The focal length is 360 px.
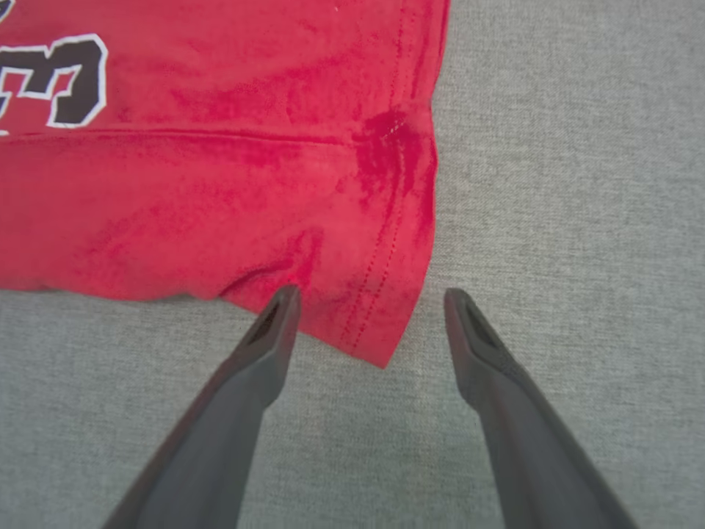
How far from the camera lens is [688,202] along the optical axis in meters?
0.133

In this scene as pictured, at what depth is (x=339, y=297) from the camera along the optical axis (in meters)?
0.131

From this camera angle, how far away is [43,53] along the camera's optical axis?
0.549 feet

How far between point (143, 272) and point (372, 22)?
0.139 metres

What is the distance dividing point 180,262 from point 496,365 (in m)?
0.115

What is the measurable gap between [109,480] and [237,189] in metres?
0.125

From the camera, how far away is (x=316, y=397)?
13.4 centimetres

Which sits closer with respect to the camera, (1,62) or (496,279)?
(496,279)

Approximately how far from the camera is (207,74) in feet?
0.504

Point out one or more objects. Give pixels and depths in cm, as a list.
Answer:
- garment (182, 184): 14.1 cm

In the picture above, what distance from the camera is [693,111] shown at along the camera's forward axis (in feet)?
0.459

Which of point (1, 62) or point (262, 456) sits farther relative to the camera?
point (1, 62)

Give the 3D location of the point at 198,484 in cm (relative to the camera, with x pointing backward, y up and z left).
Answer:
(-5.8, -3.6, 2.5)

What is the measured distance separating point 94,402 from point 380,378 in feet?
0.374

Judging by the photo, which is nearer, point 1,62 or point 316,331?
point 316,331

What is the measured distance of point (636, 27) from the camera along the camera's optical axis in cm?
15.0

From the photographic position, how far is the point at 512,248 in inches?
5.31

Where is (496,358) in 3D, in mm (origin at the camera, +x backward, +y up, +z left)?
(-77, -20, -31)
